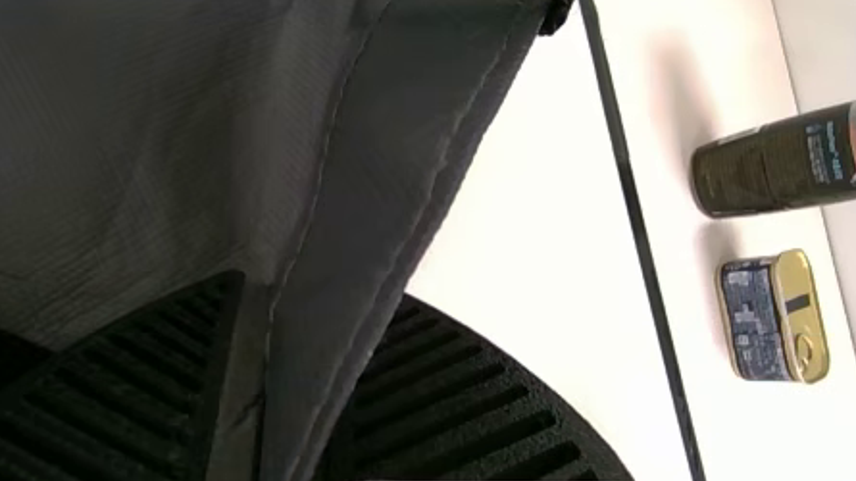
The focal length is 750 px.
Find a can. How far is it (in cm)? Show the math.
Position in the image: (772, 312)
Edge pixels: (761, 258), (783, 379)
Span in pixels = √((783 − 761)² + (379 − 258)²) = 123 px
True span ≈ 9.0 cm
Depth = focal length × true span / span in pixels = 750 × 9.0 / 123 = 54.9 cm
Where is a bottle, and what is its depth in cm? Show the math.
Position in the image: (845, 152)
Edge pixels: (818, 112), (834, 201)
Span in pixels = √((834 − 818)² + (201 − 112)²) = 90 px
True span ≈ 6.2 cm
Depth = focal length × true span / span in pixels = 750 × 6.2 / 90 = 51.7 cm
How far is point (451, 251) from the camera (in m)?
0.42
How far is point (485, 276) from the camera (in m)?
0.44
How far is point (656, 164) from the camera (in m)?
0.56
